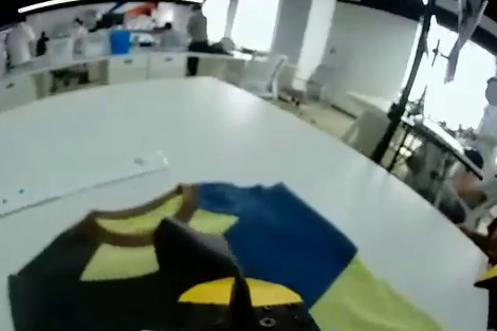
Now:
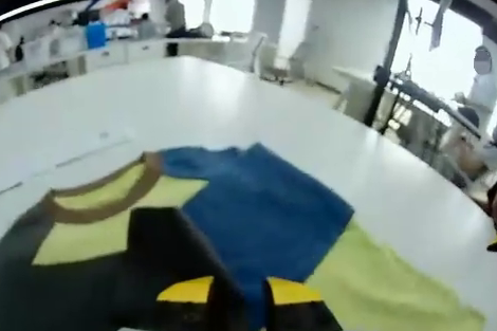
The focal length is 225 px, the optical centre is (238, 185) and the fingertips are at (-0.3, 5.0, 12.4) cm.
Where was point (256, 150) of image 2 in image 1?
[279, 189]
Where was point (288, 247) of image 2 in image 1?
[301, 276]
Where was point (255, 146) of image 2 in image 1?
[278, 185]
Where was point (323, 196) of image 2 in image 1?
[332, 235]
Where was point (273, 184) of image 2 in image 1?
[291, 220]
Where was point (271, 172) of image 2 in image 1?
[290, 210]
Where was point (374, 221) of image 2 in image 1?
[374, 257]
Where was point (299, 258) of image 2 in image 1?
[310, 286]
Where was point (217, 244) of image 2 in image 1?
[243, 266]
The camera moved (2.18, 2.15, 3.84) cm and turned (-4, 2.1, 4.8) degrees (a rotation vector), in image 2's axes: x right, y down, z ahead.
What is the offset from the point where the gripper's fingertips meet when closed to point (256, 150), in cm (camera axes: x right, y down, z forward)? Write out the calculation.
Match in image 1: (279, 189)
Lens distortion: small
Corrected for the turn = (279, 189) rotated by (4, -2.1, -4.8) degrees = (270, 170)
Shift in y = 170 - 150 = 20 px
Pixels from centre = 170 - 185 = -15 px
Depth = (focal length * move down - pixels from centre * move ahead) / shift = (225 * 2.15 - (-15) * 3.84) / 20 = (483.75 - (-57.6)) / 20 = 541.35 / 20 = 27.1 cm
Right of the camera = (x - centre x) * depth / focal length = (256 - 238) * 27.1 / 225 = 2.2 cm
Down from the camera = (y - centre y) * depth / focal length = (150 - 185) * 27.1 / 225 = -4.2 cm
From the fingertips = (right, down, depth) - fingertips = (2.2, -4.2, 27.1) - (-0.3, 5.0, 12.4) = (2.5, -9.2, 14.7) cm
Between the fingers? no
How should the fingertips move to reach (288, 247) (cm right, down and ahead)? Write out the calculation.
Match in image 1: (301, 276)
Lens distortion: small
Corrected for the turn = (301, 276) rotated by (4, -2.1, -4.8) degrees = (297, 252)
Shift in x = 297 - 288 = 9 px, too small to triangulate
Estimated depth ~ 16.7 cm
Right of the camera ~ 3.9 cm
Down from the camera ~ 4.9 cm
From the fingertips = (right, down, depth) - fingertips = (3.9, 4.9, 16.7) - (-0.3, 5.0, 12.4) = (4.2, -0.1, 4.3) cm
Between the fingers? no
